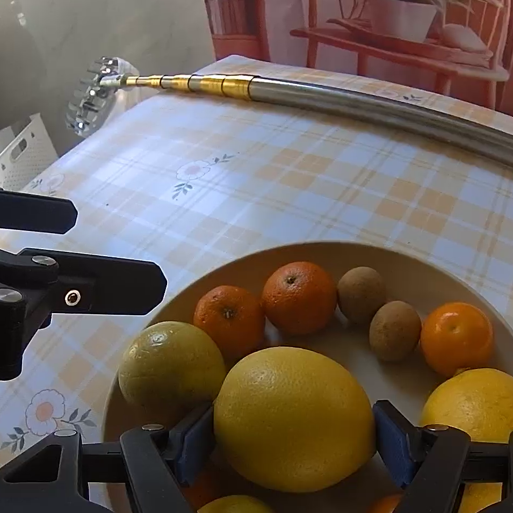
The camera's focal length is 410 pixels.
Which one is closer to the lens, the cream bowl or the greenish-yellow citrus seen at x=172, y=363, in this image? greenish-yellow citrus
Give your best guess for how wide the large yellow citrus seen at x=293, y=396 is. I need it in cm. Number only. 5.0
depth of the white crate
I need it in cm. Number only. 89.4
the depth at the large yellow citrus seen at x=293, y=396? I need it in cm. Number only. 11.7
